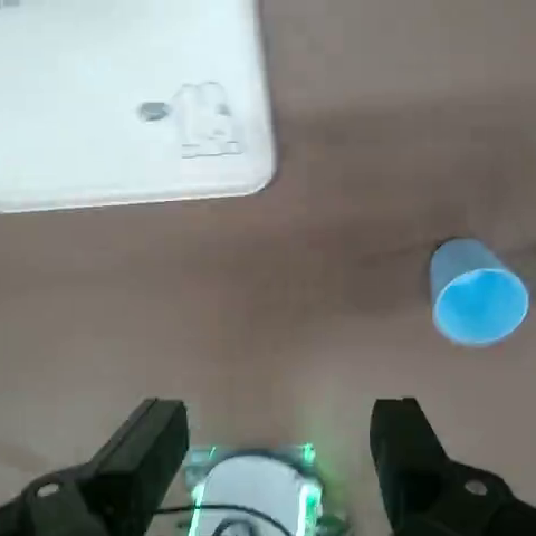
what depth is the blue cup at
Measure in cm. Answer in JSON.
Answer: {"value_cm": 40.6}
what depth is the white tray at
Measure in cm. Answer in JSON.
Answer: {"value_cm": 36.8}
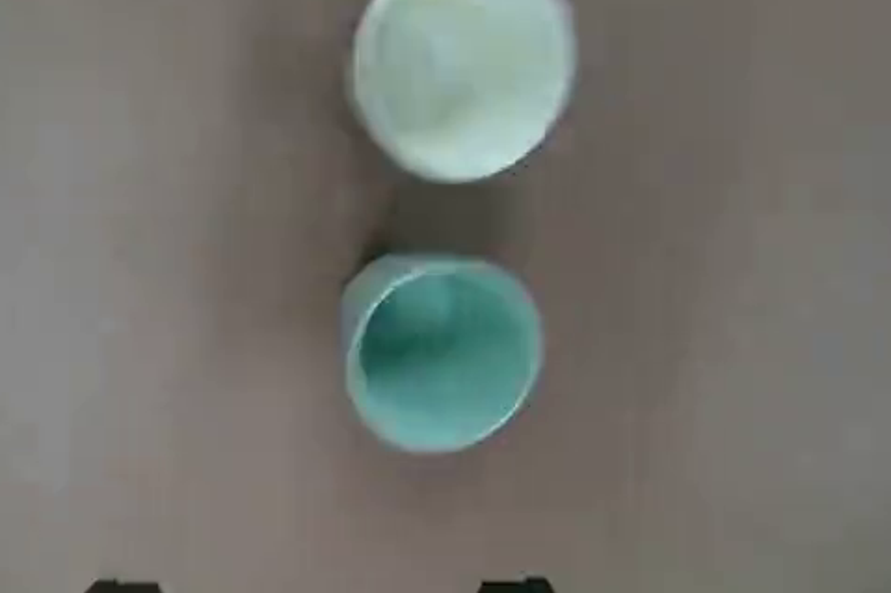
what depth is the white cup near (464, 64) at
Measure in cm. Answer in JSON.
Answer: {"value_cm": 31.8}
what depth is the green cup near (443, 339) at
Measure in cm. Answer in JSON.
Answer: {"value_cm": 35.7}
